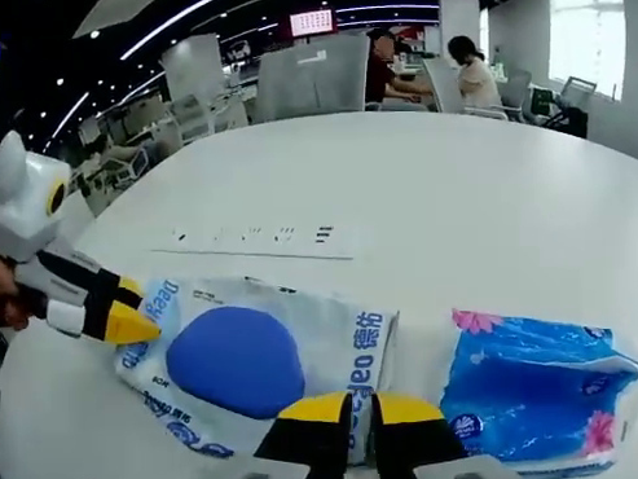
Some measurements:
Measured from the camera, point (280, 269) is 256 mm away.
The distance between the lens and the long white socket strip at pixel (262, 234) is 309 mm.
The picture puts point (315, 328) at a depth of 179 mm.
In the depth comparison of point (550, 404) and point (539, 74), the closer one is point (550, 404).
As the crow flies, point (341, 258) to the long white socket strip at pixel (262, 234) is 105 mm.
Point (190, 325) is at a depth of 199 mm.
